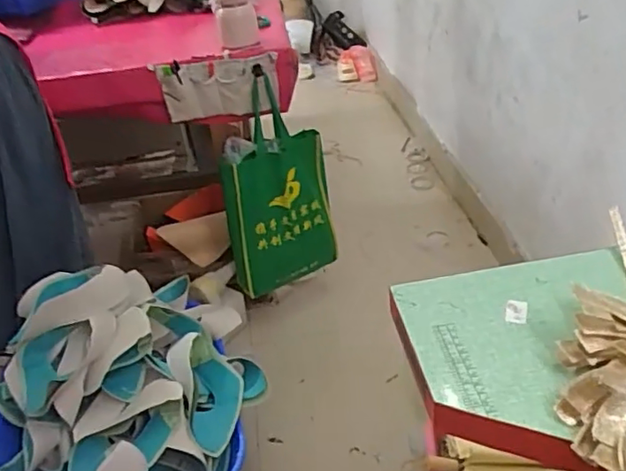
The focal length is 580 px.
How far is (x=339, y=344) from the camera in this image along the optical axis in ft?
5.091

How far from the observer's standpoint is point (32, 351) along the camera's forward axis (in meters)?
1.119

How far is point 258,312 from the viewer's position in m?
1.747

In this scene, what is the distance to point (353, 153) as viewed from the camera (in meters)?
2.672

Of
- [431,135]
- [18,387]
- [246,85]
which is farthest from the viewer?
[431,135]

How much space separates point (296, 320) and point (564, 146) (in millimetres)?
839

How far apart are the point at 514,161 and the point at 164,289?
3.409 ft

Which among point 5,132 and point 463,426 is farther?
point 5,132

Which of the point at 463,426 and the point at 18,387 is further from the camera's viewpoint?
the point at 18,387

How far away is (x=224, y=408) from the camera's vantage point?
1.196 m

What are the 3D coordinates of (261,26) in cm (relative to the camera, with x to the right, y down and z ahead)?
(-13.9, -56.3, 156.1)

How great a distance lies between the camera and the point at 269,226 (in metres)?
1.503

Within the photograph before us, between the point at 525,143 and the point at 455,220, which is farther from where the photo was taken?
the point at 455,220

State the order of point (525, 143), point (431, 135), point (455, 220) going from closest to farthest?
1. point (525, 143)
2. point (455, 220)
3. point (431, 135)

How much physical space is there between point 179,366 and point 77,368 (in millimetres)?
215

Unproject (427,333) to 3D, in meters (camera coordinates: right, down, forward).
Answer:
(0.115, 0.098, 0.581)

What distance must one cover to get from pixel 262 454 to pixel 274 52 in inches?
36.49

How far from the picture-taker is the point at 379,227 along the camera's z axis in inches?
82.26

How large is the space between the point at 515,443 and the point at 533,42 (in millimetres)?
1249

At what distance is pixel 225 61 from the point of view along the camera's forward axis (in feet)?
4.417

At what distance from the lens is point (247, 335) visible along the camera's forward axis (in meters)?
1.670

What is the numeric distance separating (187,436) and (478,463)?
57.3 centimetres

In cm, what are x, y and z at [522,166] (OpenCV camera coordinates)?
(59.3, -19.3, 163.8)
